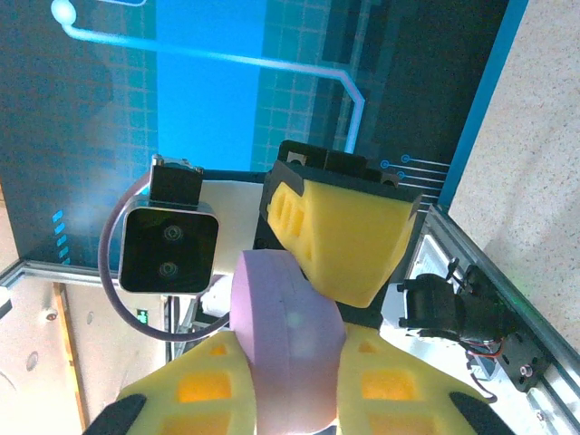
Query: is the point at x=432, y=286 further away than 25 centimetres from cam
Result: Yes.
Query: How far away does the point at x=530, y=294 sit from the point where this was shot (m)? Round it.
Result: 0.46
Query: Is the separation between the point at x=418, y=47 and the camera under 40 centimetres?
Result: No.
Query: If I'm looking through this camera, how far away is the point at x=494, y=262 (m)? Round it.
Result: 0.54
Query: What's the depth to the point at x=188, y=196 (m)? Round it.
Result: 0.17
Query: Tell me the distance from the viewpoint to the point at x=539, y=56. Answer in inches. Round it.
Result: 20
